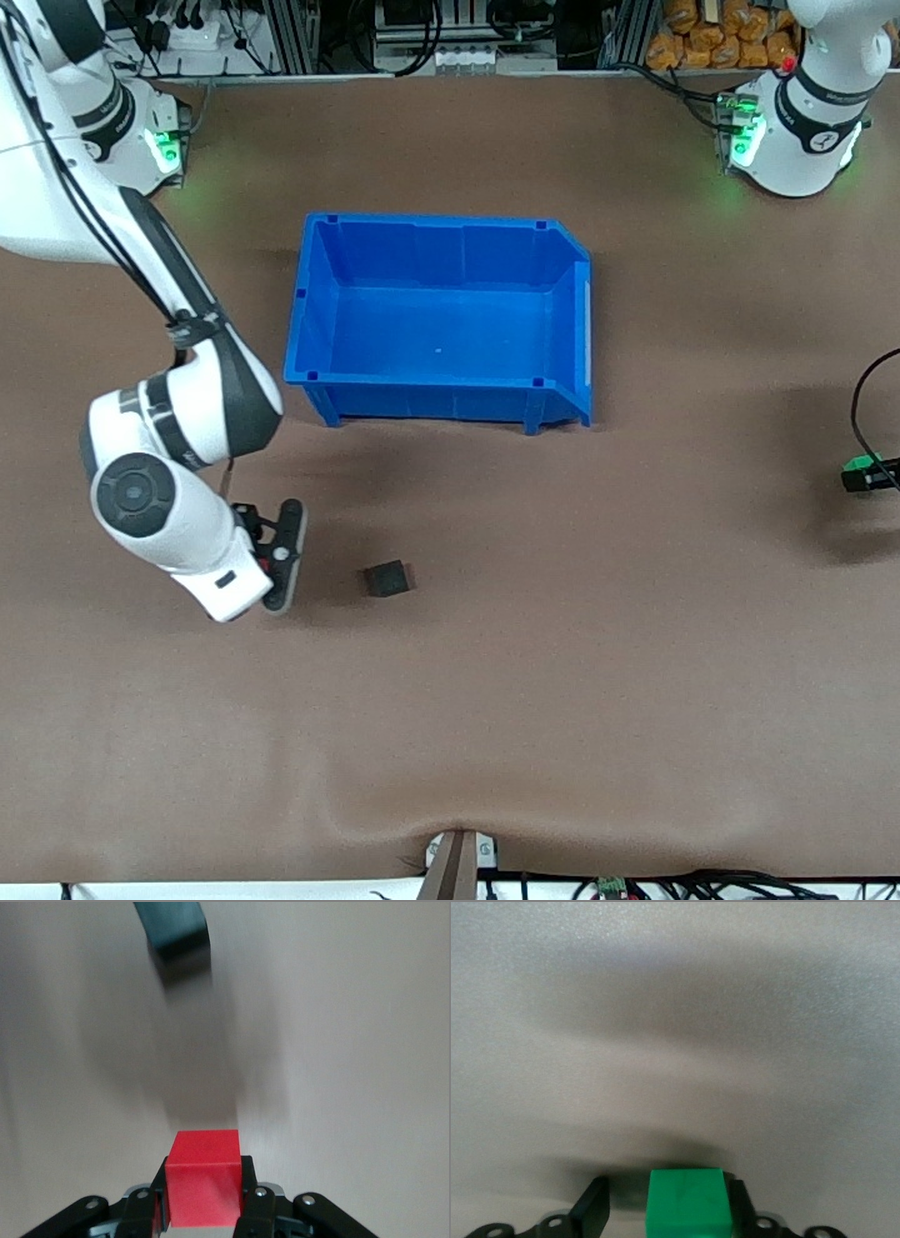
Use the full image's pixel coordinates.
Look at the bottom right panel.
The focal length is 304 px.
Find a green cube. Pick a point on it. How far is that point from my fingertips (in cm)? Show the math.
Where the fingertips would meet: at (669, 1206), depth ~ 16.4 cm
Green cube: at (688, 1213), depth ~ 12.3 cm
Ahead = object depth - fingertip depth = 12.3 - 16.4 = -4.1 cm
Right of the fingertips ~ 1.0 cm
Down from the fingertips ~ -1.3 cm
Total distance = sqrt(ahead**2 + right**2 + down**2) = sqrt((-4.1)**2 + 1.0**2 + (-1.3)**2) = 4.4 cm
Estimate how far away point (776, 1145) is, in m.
0.14
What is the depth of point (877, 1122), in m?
0.14
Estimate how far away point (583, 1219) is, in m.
0.12
